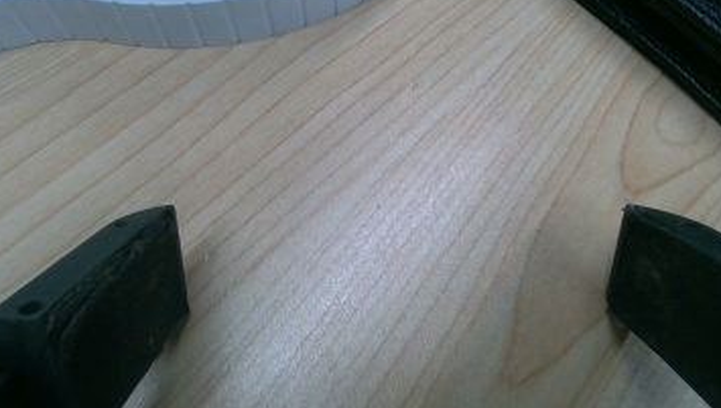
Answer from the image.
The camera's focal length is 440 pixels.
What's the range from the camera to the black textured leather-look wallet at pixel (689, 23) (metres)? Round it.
0.11 metres
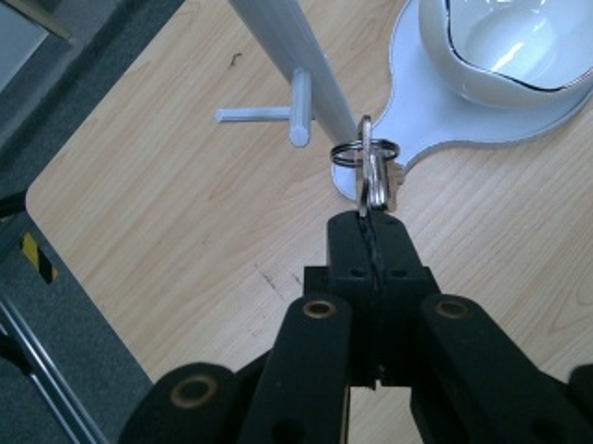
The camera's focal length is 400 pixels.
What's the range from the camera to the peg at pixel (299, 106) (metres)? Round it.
0.15 metres
